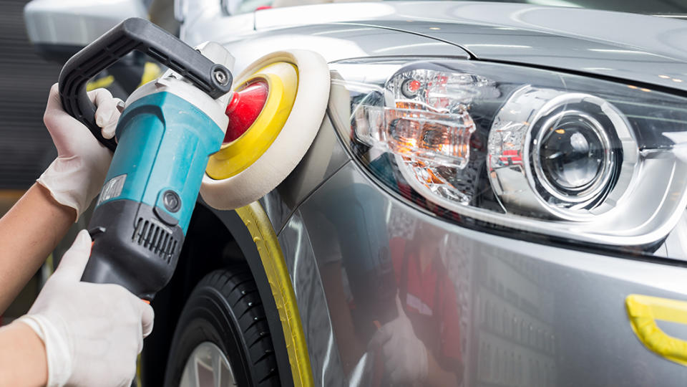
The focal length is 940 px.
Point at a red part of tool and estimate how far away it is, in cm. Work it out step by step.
Pixel: (245, 108)
Edges: (225, 142), (262, 80)
Apparent span = √((262 − 225)² + (142 − 80)²) = 72 px
True span ≈ 7.0 cm
Distance = focal length × true span ÷ apparent span = 940 × 7.0 ÷ 72 = 91.4 cm
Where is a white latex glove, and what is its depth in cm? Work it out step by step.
Pixel: (79, 150)
Edges: (77, 219), (89, 92)
Apparent span = √((89 − 77)² + (219 − 92)²) = 128 px
True span ≈ 13.2 cm
Distance = focal length × true span ÷ apparent span = 940 × 13.2 ÷ 128 = 96.9 cm
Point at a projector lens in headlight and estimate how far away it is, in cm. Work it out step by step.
Pixel: (572, 153)
Edges: (567, 196), (576, 111)
Apparent span = √((576 − 567)² + (196 − 111)²) = 85 px
True span ≈ 7.0 cm
Distance = focal length × true span ÷ apparent span = 940 × 7.0 ÷ 85 = 77.4 cm
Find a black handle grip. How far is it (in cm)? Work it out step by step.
Pixel: (125, 45)
Edges: (59, 79), (222, 65)
Apparent span = √((222 − 59)² + (79 − 65)²) = 164 px
True span ≈ 14.8 cm
Distance = focal length × true span ÷ apparent span = 940 × 14.8 ÷ 164 = 84.8 cm
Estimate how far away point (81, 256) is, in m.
0.774
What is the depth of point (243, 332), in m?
0.971
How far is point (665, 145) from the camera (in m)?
0.765
